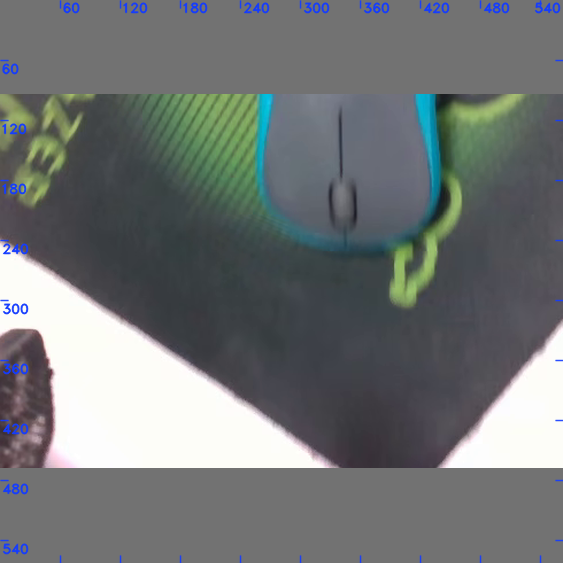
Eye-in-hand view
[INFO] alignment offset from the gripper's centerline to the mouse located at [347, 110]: 0.018 meters to the right and 0.017 meters up
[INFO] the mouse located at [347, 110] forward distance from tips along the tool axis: 0.104 meters
